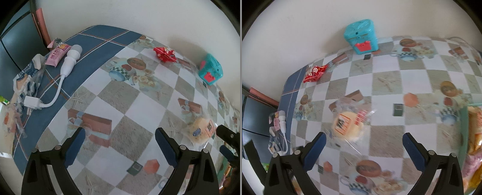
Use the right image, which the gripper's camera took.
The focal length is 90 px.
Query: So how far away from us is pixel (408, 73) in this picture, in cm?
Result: 18.1 centimeters
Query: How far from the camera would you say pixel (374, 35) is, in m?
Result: 0.185 meters
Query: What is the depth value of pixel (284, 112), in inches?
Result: 12.4 inches
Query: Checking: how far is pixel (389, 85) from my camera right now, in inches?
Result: 7.4 inches
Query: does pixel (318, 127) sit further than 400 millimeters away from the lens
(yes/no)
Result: no
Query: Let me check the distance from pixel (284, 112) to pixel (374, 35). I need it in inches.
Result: 18.5 inches
